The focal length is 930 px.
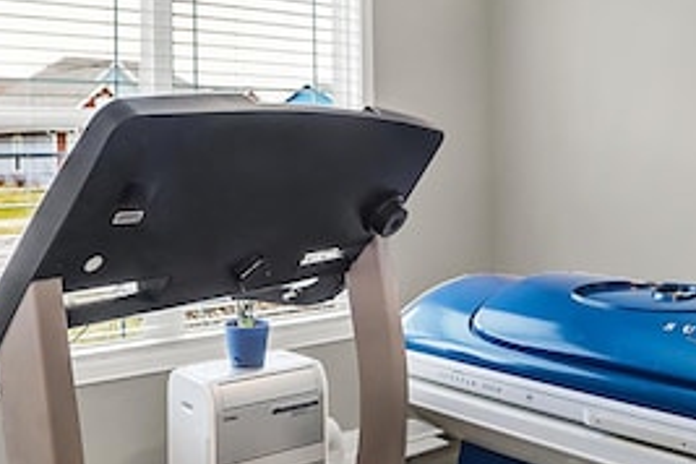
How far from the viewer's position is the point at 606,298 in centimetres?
281

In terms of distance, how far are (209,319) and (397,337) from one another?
2.07 m

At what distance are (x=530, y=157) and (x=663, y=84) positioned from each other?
0.77 metres

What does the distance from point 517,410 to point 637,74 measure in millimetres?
1686

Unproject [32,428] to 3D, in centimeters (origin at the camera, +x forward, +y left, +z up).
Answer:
(126, 41, -25)

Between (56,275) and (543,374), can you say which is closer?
(56,275)

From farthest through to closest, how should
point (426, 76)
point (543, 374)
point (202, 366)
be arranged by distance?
point (426, 76) > point (202, 366) > point (543, 374)

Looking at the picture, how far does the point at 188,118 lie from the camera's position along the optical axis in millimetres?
1234

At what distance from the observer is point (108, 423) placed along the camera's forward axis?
340cm

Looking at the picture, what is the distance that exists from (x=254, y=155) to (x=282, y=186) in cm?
10

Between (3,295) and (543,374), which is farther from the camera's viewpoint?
(543,374)

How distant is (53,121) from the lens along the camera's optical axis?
3.26m

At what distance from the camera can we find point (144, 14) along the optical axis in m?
3.45

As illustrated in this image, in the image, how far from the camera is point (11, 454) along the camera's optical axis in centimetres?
128

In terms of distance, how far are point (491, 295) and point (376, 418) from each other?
1.44m

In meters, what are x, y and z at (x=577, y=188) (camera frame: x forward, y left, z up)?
(4.05, -1.02, 0.19)

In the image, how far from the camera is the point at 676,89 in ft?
11.9

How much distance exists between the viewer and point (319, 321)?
391 centimetres

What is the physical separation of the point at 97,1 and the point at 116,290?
7.01 ft

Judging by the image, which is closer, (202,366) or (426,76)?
(202,366)

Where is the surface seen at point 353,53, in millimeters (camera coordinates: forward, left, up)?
(4019, -29, 774)

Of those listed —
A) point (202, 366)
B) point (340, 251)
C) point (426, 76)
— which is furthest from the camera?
point (426, 76)

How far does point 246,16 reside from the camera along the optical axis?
3.72 meters
